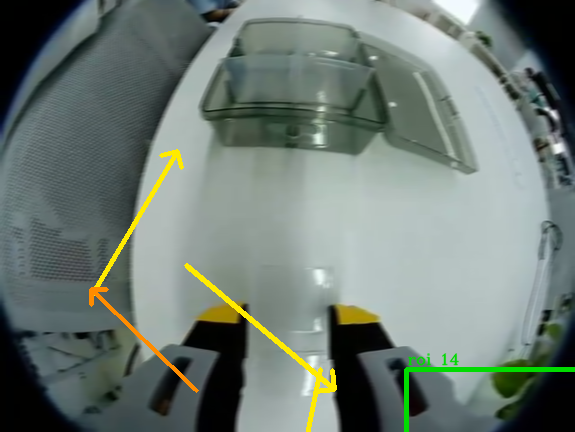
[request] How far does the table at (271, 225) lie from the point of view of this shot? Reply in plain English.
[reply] The table at (271, 225) lies at roughly 128 mm from the camera.
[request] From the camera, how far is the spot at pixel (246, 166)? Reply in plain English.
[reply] The spot at pixel (246, 166) appears at a camera distance of 136 mm.
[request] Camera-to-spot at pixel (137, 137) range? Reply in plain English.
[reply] The distance between the camera and the spot at pixel (137, 137) comes out to 149 mm.
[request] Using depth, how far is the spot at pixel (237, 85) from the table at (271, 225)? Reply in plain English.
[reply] The direct distance between the spot at pixel (237, 85) and the table at (271, 225) works out to 118 mm.
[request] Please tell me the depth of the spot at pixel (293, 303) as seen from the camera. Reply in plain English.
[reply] The depth of the spot at pixel (293, 303) is 119 mm.
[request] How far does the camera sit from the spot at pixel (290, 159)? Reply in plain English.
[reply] The spot at pixel (290, 159) lies at roughly 138 mm from the camera.
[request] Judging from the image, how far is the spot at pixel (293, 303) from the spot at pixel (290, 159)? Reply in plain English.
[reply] The Euclidean distance from the spot at pixel (293, 303) to the spot at pixel (290, 159) measures 103 mm.
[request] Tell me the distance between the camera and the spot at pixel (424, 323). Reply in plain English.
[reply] The distance between the camera and the spot at pixel (424, 323) comes out to 113 mm.
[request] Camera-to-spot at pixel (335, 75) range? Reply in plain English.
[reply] Looking through the camera, the spot at pixel (335, 75) is about 112 mm away.
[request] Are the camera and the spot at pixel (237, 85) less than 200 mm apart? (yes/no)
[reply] Yes.
